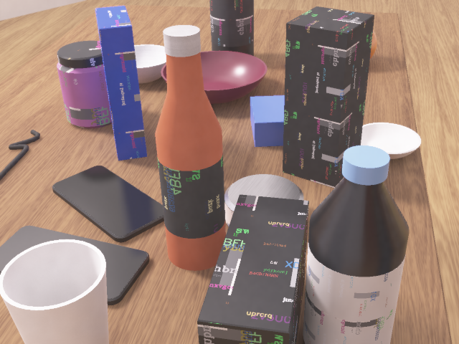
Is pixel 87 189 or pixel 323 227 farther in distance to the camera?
pixel 87 189

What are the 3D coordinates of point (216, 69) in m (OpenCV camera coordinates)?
(-0.021, -0.173, 0.970)

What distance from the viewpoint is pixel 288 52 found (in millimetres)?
632

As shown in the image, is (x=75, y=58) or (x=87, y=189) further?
(x=75, y=58)

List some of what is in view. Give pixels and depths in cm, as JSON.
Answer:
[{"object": "bottle", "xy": [355, 256], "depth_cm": 38.2}, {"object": "phone", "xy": [110, 203], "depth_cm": 65.4}]

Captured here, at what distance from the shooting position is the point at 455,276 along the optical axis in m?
1.68

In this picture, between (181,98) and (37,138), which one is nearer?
(181,98)

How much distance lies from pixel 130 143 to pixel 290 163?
207 mm

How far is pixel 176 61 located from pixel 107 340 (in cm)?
22.8

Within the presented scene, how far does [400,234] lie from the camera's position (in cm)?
38.9

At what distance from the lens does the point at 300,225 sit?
0.47 meters

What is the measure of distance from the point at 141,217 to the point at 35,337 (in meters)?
0.24

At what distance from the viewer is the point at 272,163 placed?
73.5 cm

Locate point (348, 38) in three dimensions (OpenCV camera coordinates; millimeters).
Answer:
(121, -136, 587)

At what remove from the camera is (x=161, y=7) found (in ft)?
4.46

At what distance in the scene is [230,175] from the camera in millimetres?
712

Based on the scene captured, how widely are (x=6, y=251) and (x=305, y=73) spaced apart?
1.202ft

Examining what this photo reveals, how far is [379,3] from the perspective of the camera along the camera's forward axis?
13.411 ft
